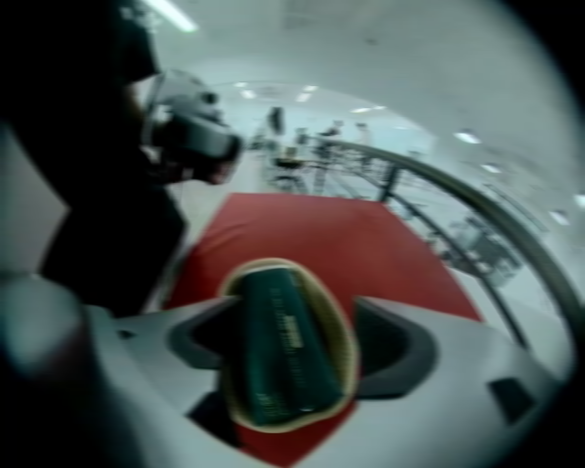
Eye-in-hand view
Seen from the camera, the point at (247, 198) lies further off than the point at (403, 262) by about 201 mm.
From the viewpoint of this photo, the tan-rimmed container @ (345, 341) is 134 mm away.
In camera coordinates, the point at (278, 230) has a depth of 412 mm.
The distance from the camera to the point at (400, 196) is 697 mm.
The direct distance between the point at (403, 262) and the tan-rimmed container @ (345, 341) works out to 346 mm.
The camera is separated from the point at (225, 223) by 407 mm.
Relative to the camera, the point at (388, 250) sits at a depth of 383 mm.
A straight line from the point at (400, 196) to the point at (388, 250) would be 541 mm long.
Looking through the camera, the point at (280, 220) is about 454 mm away.
